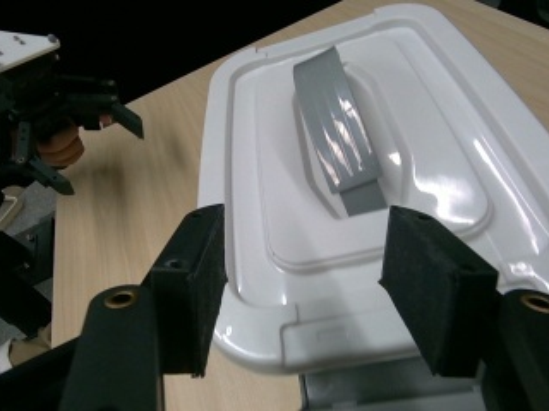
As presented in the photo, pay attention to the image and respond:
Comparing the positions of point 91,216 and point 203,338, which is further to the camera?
point 91,216

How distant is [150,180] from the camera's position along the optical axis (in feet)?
1.44

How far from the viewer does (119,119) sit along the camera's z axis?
15.11 inches

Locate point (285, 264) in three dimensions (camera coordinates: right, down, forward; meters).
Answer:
(0.005, 0.027, 0.173)

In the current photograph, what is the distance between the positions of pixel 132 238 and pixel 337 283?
28.6 cm

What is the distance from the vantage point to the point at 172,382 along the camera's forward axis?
280mm

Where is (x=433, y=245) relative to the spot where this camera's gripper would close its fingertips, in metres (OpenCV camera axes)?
(0.026, 0.002, -0.033)

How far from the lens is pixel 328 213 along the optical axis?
0.620 ft

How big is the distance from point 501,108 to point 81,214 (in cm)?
42.5

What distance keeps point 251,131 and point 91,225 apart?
26.8 cm

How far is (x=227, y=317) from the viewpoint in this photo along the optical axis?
0.15 meters

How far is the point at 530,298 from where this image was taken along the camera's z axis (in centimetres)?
6.8

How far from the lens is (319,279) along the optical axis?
0.17m

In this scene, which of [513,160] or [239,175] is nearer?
[513,160]

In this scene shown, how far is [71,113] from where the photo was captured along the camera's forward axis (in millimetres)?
377

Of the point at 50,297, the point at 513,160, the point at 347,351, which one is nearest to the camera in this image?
the point at 347,351

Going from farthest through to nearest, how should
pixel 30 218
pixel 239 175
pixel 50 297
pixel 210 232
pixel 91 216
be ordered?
pixel 30 218 > pixel 50 297 > pixel 91 216 > pixel 239 175 > pixel 210 232

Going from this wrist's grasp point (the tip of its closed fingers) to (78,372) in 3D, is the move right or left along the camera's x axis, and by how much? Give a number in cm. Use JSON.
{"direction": "left", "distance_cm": 3.4}

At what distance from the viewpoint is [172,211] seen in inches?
15.64

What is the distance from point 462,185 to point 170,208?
0.30 m

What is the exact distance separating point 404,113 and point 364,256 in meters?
0.10

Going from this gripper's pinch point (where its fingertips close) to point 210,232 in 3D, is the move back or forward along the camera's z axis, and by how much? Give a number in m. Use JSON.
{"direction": "back", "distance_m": 0.026}

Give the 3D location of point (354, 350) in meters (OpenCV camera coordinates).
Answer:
(0.029, 0.053, 0.136)

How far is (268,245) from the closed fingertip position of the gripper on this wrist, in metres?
0.07

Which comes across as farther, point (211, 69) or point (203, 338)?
point (211, 69)

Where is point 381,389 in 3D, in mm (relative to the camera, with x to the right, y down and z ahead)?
(42, 73, 146)

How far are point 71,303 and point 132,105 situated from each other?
0.33 metres
